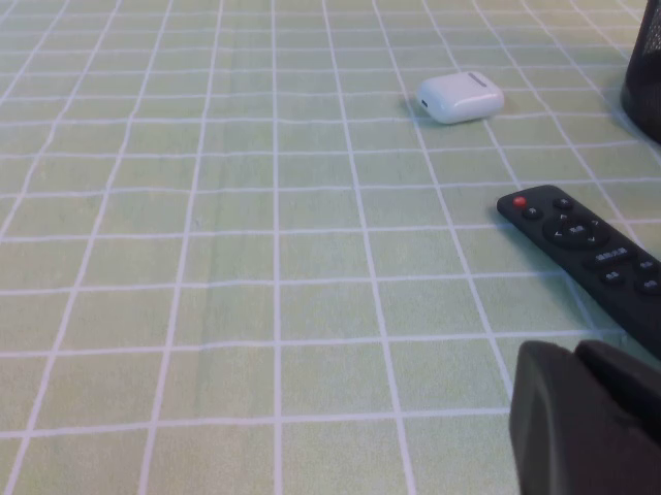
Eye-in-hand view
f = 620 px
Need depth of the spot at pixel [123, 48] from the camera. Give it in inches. ~20.2in
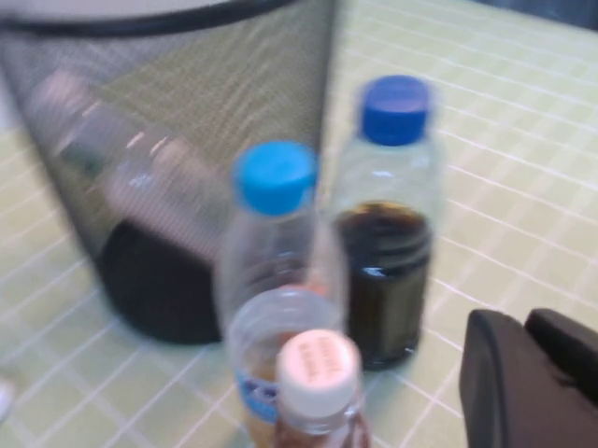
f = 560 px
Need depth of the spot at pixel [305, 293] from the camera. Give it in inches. ~10.1in
